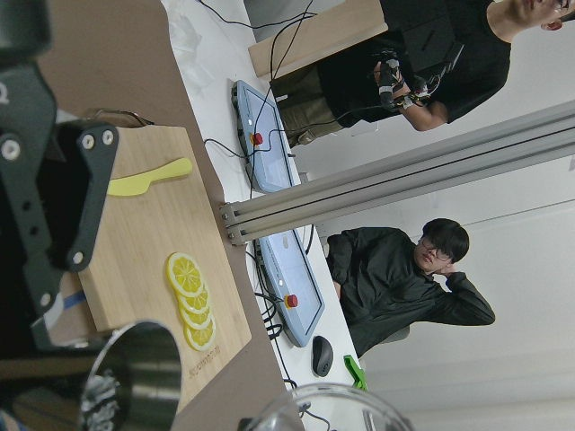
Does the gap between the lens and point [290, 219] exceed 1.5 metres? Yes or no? No
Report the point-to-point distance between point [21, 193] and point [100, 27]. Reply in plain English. Close to 0.487 metres.
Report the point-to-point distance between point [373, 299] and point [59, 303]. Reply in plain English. The distance is about 1.689 metres.
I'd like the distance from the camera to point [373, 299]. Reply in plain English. Roughly 1.752 metres from the viewpoint.
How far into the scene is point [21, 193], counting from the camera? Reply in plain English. Looks like 0.122 metres.
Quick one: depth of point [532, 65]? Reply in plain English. Approximately 2.120 metres.
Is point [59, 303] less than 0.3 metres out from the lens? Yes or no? Yes
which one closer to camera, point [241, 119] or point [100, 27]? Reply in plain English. Point [100, 27], by the look of it.
